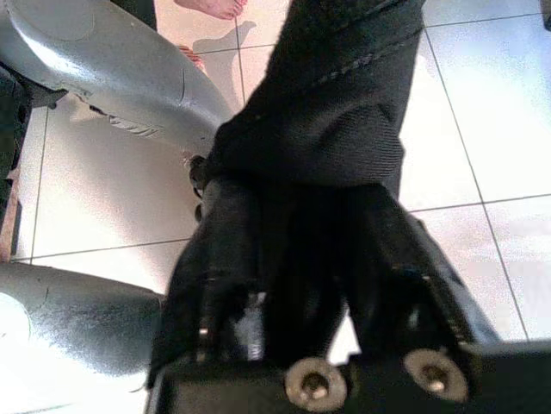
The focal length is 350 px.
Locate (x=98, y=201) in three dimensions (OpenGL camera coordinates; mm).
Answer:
(-442, 2, -850)

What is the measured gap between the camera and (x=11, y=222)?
2.762ft

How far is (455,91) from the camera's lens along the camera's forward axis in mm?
900

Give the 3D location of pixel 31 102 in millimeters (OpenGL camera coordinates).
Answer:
(-203, 83, -282)

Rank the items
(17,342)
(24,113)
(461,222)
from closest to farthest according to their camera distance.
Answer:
(17,342)
(24,113)
(461,222)

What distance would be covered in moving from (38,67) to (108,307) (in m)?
0.186

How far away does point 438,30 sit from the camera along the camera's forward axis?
94.7cm

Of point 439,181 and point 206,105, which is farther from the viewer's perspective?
point 439,181

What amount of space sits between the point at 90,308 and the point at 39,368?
42 millimetres

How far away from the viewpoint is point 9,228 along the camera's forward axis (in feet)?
2.736

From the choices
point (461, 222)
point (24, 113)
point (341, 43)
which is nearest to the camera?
point (341, 43)

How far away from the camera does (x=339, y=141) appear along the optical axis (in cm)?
6.8

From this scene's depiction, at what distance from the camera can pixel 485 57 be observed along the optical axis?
2.992 feet

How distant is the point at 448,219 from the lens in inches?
32.80

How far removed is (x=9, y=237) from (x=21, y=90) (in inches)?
29.49

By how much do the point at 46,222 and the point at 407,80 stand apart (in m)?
0.993

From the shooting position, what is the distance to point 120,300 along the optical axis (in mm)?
251

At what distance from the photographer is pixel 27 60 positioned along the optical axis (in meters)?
0.251

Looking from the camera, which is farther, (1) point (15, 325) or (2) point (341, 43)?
(1) point (15, 325)

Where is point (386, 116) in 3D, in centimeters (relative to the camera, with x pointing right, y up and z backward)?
(2.2, 1.7, -6.9)

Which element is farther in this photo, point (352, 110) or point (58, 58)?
point (58, 58)

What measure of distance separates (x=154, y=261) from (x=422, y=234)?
0.783m

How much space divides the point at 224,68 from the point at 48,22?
25.20 inches
